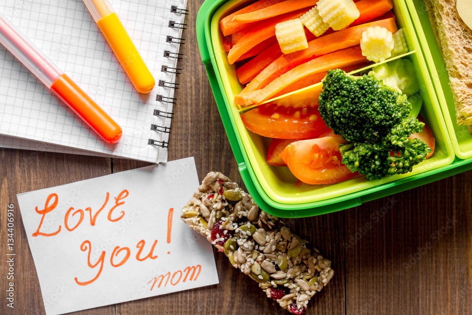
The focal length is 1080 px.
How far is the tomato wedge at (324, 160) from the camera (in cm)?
57.6
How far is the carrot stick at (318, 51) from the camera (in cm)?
57.7
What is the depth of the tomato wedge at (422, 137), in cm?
57.8
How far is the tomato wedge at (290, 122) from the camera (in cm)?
58.1
